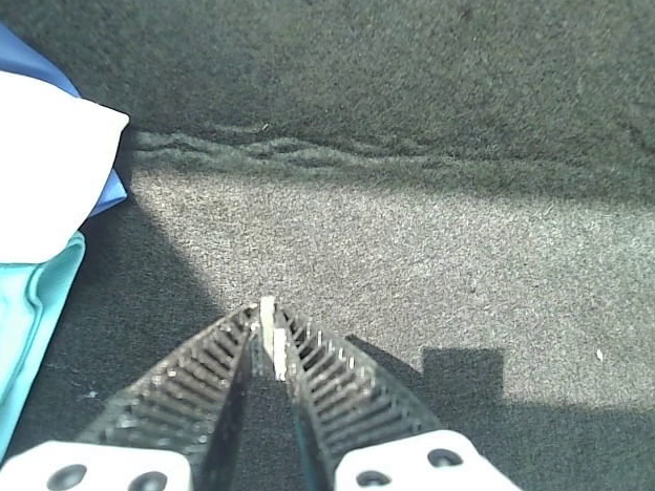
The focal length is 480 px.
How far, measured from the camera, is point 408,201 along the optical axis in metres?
0.198

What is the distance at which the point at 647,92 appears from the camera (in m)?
0.190

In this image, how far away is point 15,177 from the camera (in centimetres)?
16.2

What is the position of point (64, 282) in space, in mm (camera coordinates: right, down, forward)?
(-106, 15, 190)

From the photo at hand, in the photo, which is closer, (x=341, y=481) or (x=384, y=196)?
(x=341, y=481)

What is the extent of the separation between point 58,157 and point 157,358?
95 millimetres

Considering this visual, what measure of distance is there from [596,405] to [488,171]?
121mm

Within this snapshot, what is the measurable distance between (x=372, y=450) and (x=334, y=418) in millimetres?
13

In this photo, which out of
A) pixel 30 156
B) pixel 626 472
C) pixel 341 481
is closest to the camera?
pixel 341 481

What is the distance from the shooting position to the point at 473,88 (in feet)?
0.615

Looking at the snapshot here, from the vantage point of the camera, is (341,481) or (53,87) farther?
(53,87)

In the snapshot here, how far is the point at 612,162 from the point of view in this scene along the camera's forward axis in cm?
19.6

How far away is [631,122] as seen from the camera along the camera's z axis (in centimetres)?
19.2

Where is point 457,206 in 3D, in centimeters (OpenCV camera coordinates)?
(5.4, -1.6, 19.9)

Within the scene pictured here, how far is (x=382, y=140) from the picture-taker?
19.1 cm

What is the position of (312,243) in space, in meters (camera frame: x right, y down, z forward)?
(-0.006, -0.001, 0.201)

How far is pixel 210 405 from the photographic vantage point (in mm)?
91

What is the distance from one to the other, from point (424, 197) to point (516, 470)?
0.456 feet

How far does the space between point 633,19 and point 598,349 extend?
0.449 feet

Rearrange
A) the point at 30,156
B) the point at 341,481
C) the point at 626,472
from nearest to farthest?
the point at 341,481, the point at 30,156, the point at 626,472

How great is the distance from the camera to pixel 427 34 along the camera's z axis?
0.596ft

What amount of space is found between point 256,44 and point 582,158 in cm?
13.7

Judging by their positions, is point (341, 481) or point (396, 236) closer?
point (341, 481)
